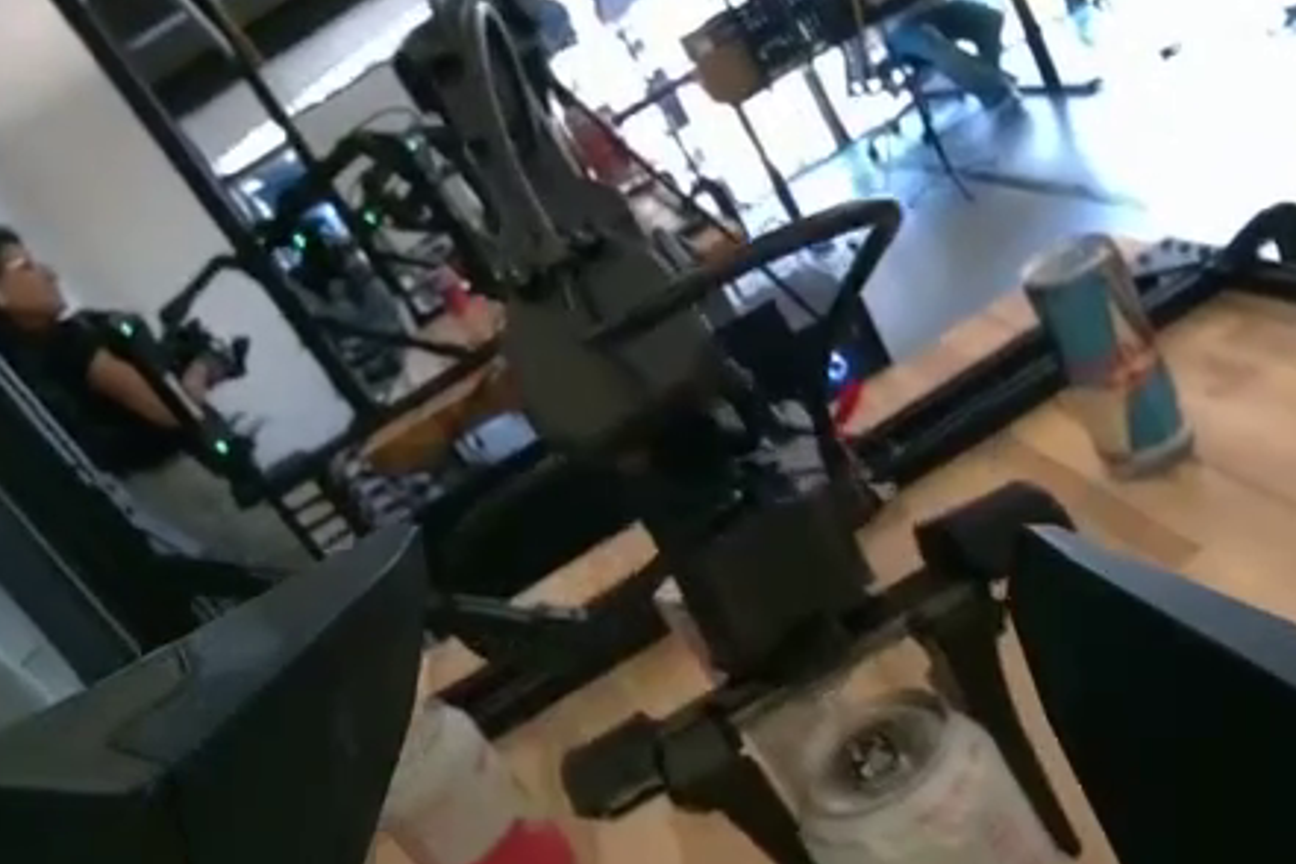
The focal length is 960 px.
Question: Edge to edge, how wide is the can at column 1080, row 283, in inches?
Answer: 1.8

Question: Can you tell how far the can at column 1080, row 283 is from the camera, in inches?
Answer: 20.1

Question: Next: overall length of the can at column 1080, row 283. Report lengths in inches.
Answer: 5.4

